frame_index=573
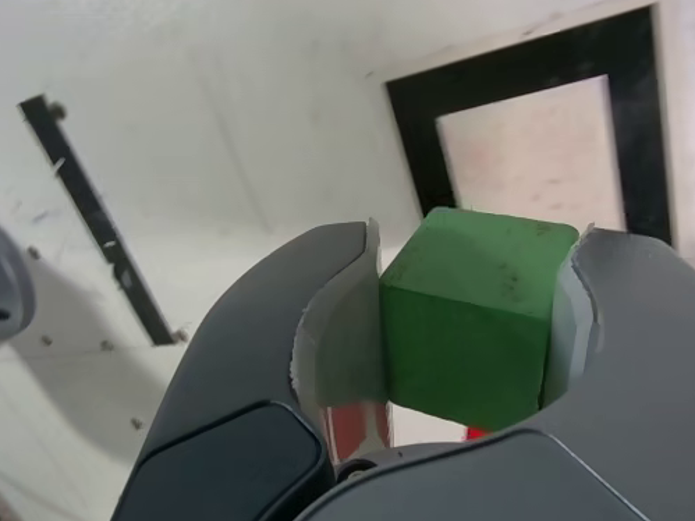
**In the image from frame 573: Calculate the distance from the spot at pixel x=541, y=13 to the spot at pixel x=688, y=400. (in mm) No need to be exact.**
163 millimetres

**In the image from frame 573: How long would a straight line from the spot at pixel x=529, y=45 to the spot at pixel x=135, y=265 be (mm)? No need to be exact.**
232 millimetres

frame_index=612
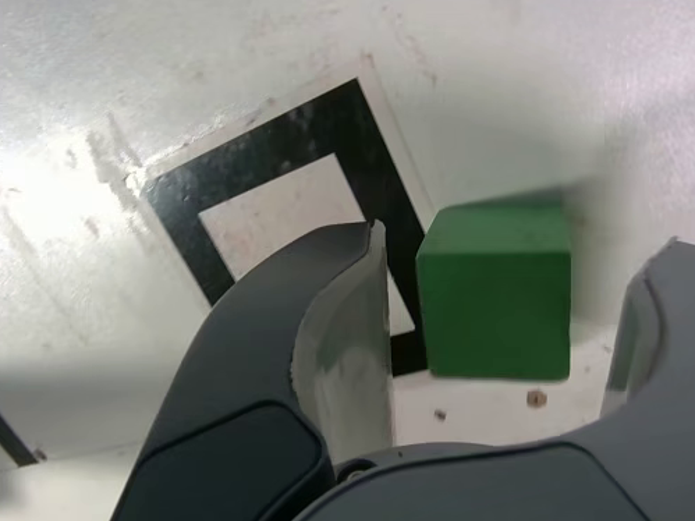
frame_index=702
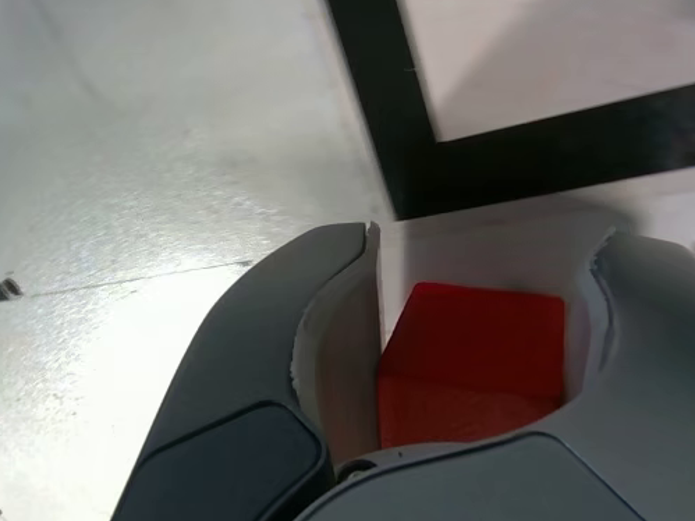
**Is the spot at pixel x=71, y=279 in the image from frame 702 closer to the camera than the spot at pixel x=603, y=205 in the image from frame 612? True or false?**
false

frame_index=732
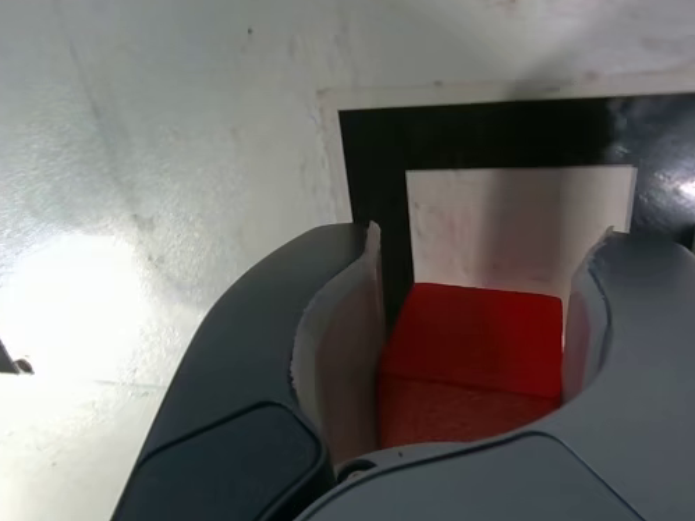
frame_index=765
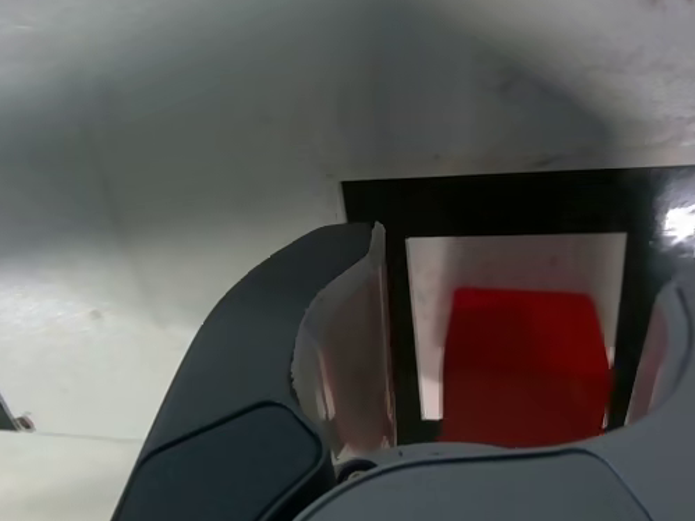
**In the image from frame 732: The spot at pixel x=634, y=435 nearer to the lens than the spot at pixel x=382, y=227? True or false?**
true

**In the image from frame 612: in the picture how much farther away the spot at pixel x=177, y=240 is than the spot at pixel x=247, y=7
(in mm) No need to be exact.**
45 millimetres

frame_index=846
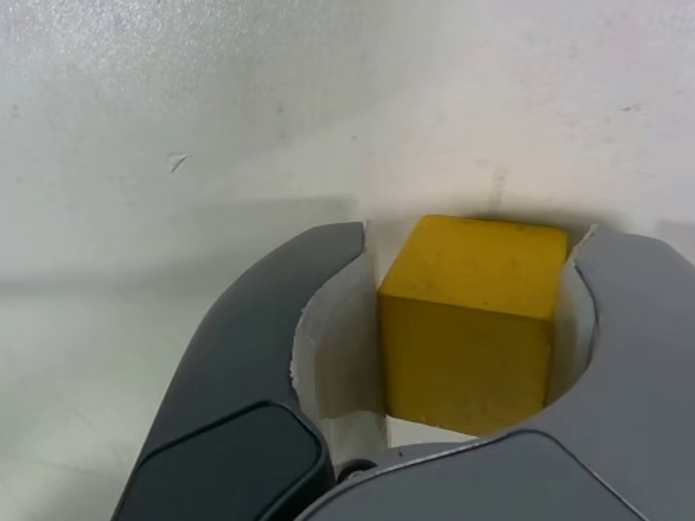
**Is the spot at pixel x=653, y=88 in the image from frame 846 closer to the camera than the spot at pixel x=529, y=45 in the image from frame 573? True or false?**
true

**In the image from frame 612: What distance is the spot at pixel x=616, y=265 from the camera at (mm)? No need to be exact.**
168 millimetres

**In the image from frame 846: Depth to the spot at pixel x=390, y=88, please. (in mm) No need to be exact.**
135 millimetres

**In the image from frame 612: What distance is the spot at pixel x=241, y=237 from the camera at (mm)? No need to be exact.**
209 millimetres

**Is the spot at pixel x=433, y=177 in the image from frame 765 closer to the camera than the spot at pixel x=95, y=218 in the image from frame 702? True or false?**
true

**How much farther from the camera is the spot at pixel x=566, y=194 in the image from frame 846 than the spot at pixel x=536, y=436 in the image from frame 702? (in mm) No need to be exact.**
72 millimetres

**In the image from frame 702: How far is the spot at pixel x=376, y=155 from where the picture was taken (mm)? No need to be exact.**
140 millimetres

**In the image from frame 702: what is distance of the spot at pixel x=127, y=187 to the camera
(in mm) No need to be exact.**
174 millimetres

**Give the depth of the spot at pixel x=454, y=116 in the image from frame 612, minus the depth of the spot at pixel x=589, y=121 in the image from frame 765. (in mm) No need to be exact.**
30 millimetres

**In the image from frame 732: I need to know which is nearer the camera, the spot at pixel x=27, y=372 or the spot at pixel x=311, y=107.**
the spot at pixel x=311, y=107

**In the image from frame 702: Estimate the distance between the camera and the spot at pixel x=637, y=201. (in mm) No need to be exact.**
123 millimetres

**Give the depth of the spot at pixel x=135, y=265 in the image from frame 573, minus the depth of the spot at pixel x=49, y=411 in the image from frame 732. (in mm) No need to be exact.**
49 millimetres

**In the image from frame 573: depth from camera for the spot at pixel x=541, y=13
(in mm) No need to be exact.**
186 millimetres

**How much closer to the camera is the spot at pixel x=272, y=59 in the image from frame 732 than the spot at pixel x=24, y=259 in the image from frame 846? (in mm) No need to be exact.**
78 millimetres

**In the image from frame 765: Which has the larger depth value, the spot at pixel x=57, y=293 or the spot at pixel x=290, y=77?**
the spot at pixel x=57, y=293

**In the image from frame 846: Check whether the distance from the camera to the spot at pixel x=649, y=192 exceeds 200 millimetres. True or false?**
false

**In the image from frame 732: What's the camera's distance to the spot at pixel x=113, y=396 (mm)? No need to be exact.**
242 millimetres

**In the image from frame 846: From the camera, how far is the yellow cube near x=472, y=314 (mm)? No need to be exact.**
106 millimetres

